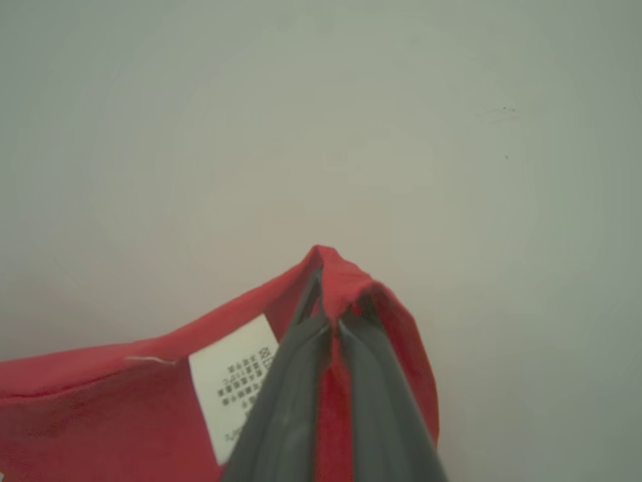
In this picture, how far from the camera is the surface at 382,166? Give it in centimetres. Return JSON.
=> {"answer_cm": 23.8}
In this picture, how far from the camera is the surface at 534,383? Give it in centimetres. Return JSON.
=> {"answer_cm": 19.8}
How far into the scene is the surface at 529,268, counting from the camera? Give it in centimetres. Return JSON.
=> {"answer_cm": 20.3}
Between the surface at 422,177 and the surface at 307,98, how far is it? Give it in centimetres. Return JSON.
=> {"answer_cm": 10.1}
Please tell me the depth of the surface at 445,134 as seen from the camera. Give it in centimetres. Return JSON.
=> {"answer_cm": 22.7}
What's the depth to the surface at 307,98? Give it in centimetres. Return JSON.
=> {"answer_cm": 24.7}
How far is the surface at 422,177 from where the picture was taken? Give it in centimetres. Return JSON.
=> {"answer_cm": 23.1}
